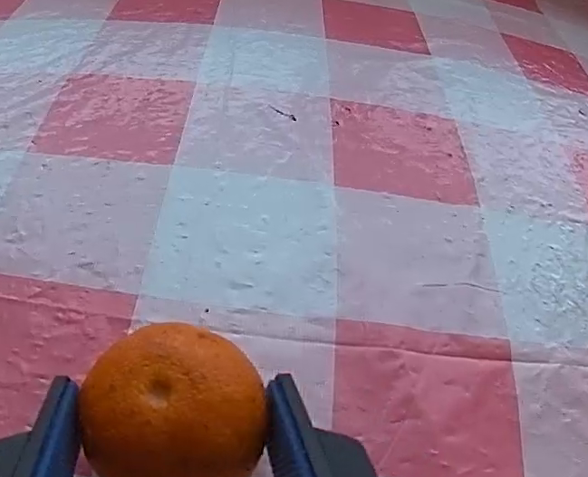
(1) Depth of the surface at 125,419 from the viewer?
Solution: about 3.9 inches
(2) What's the range from the camera to the surface at 260,36?
Solution: about 10.4 inches
(3) Is the surface at 228,12 or the surface at 231,378 the nearer one?
Solution: the surface at 231,378
(4) How far into the scene is the surface at 481,130, counting from the camera?
Solution: about 9.3 inches
(5) Is the surface at 229,255 nearer the camera than the surface at 300,115 is? (yes/no)
Solution: yes
